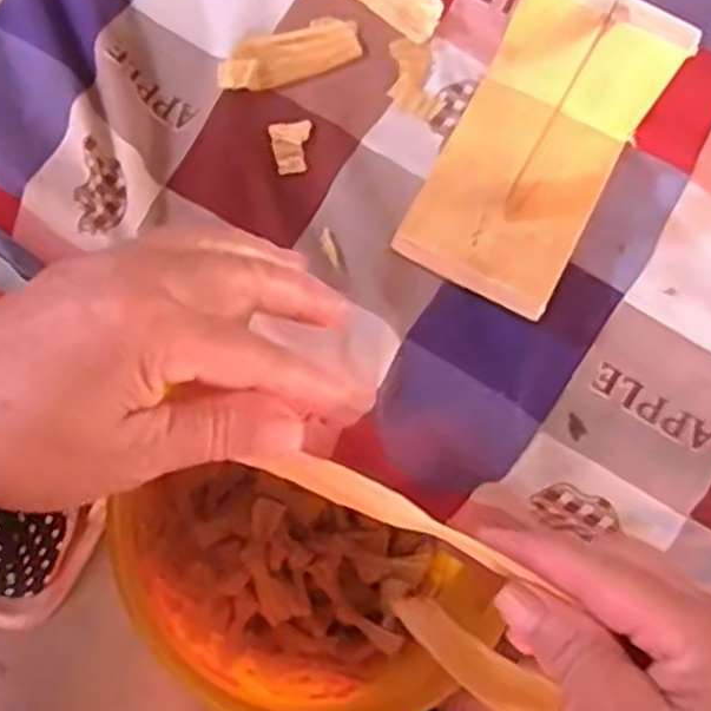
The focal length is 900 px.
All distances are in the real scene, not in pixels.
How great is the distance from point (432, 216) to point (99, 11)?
206mm

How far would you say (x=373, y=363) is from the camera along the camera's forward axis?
1.407 feet

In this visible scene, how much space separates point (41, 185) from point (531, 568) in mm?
293

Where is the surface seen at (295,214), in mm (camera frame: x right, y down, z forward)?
(-31, -70, 446)

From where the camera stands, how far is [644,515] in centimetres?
42.9

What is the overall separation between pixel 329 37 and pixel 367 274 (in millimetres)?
132

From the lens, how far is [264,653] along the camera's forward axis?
0.641 m

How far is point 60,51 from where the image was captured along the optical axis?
1.484ft

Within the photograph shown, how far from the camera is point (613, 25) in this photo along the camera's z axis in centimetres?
41.0

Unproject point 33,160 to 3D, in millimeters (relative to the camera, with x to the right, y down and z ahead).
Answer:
(-164, -99, 441)

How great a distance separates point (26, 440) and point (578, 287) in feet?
0.962

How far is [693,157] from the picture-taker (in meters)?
0.482

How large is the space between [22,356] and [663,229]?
1.110 ft

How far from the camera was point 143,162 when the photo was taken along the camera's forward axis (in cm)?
44.2

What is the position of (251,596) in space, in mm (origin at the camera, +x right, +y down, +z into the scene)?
(-76, 173, 642)

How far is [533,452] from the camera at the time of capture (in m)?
0.432

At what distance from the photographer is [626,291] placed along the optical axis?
17.89 inches

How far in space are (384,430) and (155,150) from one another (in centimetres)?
18.1
